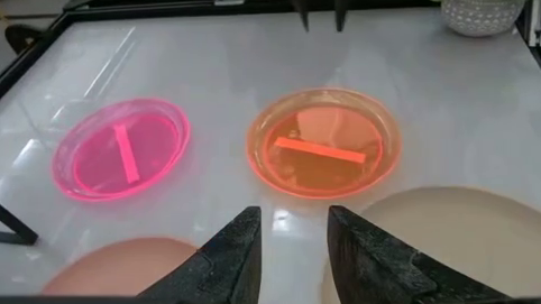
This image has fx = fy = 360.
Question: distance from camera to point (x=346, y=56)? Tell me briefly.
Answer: Point (x=346, y=56) appears at a camera distance of 19.5 inches.

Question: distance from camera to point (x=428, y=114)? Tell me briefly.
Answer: Point (x=428, y=114) appears at a camera distance of 15.8 inches.

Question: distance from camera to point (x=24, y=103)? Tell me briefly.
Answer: Point (x=24, y=103) appears at a camera distance of 20.0 inches.

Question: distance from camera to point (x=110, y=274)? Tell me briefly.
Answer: Point (x=110, y=274) appears at a camera distance of 11.8 inches.

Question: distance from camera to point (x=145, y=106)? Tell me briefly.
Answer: Point (x=145, y=106) appears at a camera distance of 18.2 inches.

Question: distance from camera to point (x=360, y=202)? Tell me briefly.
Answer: Point (x=360, y=202) appears at a camera distance of 13.1 inches.

